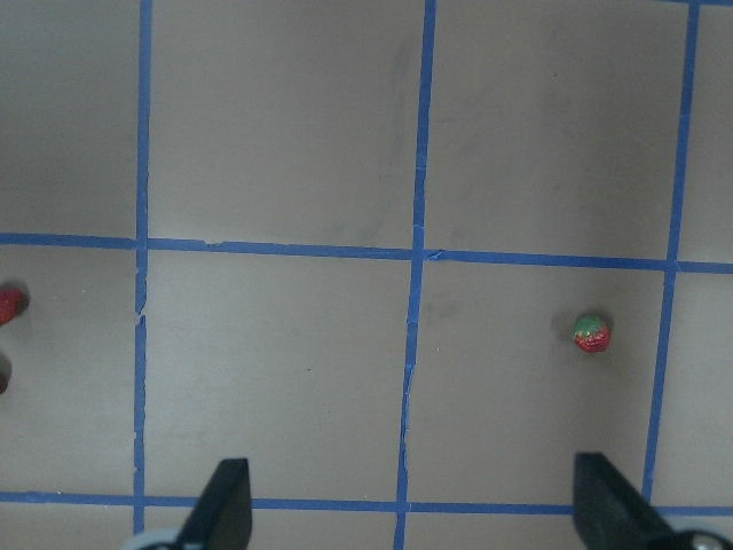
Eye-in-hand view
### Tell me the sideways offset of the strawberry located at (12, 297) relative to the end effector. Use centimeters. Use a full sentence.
The sideways correction needed to align the end effector with the strawberry located at (12, 297) is 31.9 cm left.

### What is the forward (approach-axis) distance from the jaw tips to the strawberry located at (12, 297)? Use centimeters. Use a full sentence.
Counting only the direction the gripper points, the strawberry located at (12, 297) is ahead of the jaw tips by 29.1 cm.

